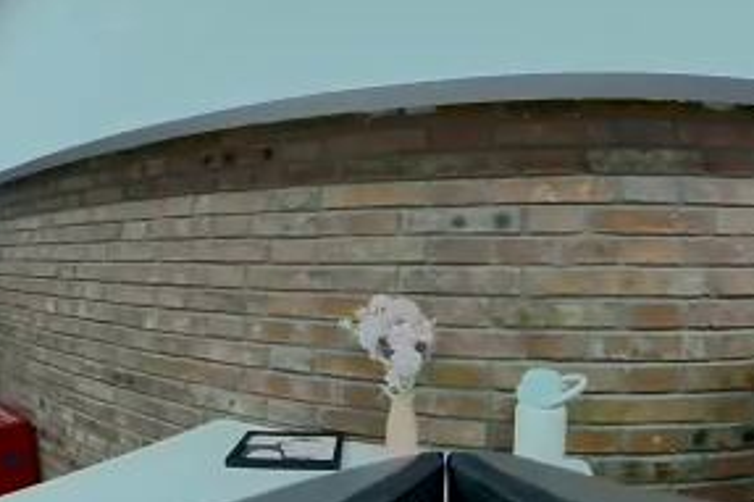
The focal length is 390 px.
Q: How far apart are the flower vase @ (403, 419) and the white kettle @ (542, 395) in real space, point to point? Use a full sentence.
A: Between the flower vase @ (403, 419) and the white kettle @ (542, 395), the distance is 246 millimeters.
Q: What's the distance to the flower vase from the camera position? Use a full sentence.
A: The range from the camera to the flower vase is 666 millimeters.
